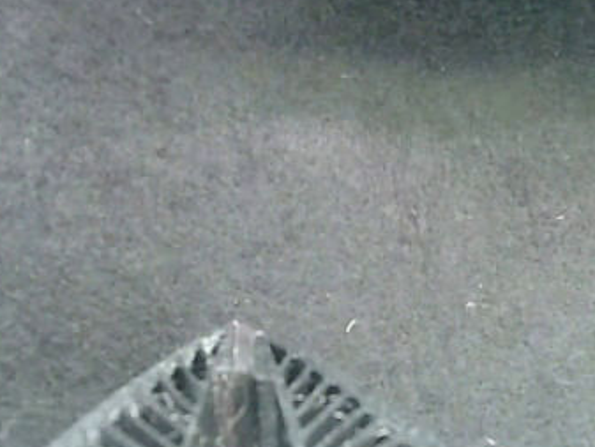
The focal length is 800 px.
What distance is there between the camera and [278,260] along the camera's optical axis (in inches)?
6.07

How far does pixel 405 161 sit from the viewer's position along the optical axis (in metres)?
0.16

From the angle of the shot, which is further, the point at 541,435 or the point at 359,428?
the point at 541,435

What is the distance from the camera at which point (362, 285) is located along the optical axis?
156 millimetres

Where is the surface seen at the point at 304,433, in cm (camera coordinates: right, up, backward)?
(0.1, -2.7, -10.5)

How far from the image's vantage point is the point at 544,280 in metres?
0.16

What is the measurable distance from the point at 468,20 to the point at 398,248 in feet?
0.18

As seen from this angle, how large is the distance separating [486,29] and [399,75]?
2.4 centimetres

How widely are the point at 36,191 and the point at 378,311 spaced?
69mm

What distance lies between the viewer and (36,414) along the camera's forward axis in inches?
5.51

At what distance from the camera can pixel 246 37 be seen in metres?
0.17

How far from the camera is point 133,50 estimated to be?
0.528 ft

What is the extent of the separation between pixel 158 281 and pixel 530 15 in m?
0.10

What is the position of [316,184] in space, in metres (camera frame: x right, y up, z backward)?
(0.004, 0.008, -0.160)

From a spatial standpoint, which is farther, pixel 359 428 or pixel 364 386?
pixel 364 386

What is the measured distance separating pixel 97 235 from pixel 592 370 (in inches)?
3.91

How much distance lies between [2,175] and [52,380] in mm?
39

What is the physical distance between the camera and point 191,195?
0.15m

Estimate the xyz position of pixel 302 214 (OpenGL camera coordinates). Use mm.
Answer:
(1, 2, -158)

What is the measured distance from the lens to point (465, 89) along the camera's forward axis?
0.561 ft

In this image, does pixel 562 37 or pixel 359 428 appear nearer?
pixel 359 428
